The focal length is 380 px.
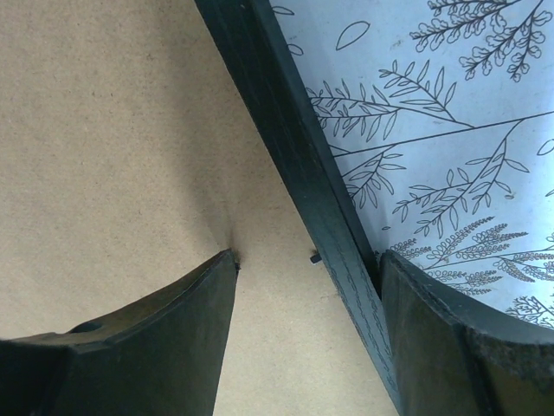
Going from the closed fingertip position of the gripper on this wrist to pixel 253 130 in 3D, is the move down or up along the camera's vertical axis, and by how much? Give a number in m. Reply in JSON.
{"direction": "up", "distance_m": 0.046}

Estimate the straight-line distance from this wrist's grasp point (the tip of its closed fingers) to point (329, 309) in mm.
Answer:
30

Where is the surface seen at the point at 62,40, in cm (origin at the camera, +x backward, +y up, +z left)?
(-12.7, 5.4, 6.9)

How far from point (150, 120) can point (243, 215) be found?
4.7 centimetres

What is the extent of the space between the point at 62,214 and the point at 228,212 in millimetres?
79

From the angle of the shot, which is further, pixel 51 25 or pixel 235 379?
pixel 235 379

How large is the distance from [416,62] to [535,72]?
0.109 ft

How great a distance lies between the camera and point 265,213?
0.143m

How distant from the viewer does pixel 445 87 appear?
0.109m

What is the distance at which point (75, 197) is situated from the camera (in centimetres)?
16.3

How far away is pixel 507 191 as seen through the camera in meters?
0.120

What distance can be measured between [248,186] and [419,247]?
69mm

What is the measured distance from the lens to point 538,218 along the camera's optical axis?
122 mm

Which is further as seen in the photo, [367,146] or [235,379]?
[235,379]

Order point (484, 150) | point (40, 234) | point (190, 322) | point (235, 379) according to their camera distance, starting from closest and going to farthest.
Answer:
point (190, 322) < point (484, 150) < point (40, 234) < point (235, 379)

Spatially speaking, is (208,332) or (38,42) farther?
(38,42)

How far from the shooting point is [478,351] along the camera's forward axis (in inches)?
2.28

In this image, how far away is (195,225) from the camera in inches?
6.08

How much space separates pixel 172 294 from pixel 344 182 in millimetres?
69

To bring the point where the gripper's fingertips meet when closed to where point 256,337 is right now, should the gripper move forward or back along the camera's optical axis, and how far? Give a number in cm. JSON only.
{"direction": "forward", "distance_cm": 3.4}

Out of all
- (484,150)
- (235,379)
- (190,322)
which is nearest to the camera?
(190,322)

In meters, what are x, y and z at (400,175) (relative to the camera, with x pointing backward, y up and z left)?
(-0.128, 0.011, -0.043)

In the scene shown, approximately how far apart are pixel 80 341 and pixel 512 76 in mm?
123

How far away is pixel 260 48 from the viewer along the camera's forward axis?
0.110 metres

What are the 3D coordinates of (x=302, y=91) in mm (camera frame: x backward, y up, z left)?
(-118, 37, -8)

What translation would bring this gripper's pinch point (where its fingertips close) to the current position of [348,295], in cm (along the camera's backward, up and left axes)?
(-0.2, -1.6, -1.7)

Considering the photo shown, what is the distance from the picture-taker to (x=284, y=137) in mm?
121
